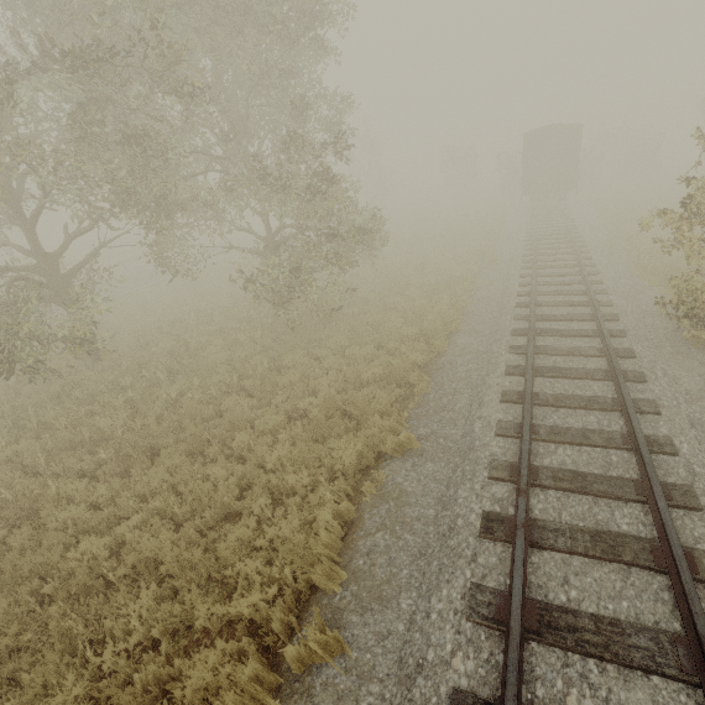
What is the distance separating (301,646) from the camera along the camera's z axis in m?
3.97

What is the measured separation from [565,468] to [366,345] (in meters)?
6.37

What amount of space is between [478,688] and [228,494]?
463 centimetres

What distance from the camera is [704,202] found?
6.84 metres

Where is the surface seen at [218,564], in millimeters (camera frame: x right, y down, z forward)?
(-1968, 3138, 5803)

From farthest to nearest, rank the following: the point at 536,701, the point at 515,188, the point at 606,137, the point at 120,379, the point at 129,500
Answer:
the point at 606,137 → the point at 515,188 → the point at 120,379 → the point at 129,500 → the point at 536,701

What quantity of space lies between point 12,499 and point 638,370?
473 inches

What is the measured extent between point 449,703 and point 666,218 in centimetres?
866

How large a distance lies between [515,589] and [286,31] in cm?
1397

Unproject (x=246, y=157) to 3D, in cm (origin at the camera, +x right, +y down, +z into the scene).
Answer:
(-351, -648, 1363)

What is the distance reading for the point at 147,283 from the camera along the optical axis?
83.2 feet

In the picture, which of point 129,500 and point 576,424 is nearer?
point 576,424

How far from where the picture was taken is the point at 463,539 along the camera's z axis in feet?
15.7

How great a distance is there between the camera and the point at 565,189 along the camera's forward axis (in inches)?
1015

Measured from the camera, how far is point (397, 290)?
16.0 meters

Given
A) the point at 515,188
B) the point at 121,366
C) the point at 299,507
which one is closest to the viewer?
the point at 299,507

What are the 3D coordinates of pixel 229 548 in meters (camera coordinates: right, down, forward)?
(-1.67, 2.68, 5.36)

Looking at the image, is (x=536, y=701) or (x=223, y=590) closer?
(x=536, y=701)

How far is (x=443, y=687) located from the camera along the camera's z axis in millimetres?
3436

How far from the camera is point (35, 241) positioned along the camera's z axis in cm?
1221

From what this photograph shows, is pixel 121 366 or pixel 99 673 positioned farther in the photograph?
pixel 121 366

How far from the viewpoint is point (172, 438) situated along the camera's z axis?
8.65 m
